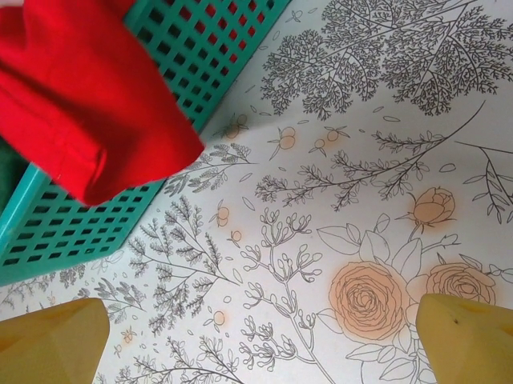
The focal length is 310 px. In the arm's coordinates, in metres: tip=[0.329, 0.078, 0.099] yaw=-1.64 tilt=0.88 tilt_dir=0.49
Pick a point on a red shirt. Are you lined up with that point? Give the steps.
Red shirt: at (88, 104)
Where the gripper would land if lowered vertically: (351, 295)
Error right in the image ≈ -0.066 m
Error up in the image ≈ 0.080 m
Image right, in the arm's axes = (cos(yaw), sin(yaw)) = (cos(-1.64), sin(-1.64)) = (-0.069, -0.998)
Image up, in the arm's axes = (-sin(yaw), cos(yaw)) = (0.998, -0.069)
Move = error right * image right + error up * image up = -0.066 * (-0.069, -0.998) + 0.080 * (0.998, -0.069) = (0.084, 0.060) m
New position = tip + move = (0.329, 0.078) + (0.084, 0.060) = (0.413, 0.138) m
Length of the move = sqrt(0.084^2 + 0.060^2) = 0.103 m
Lined up (within 0.02 m)? 0.103 >= 0.02, so no
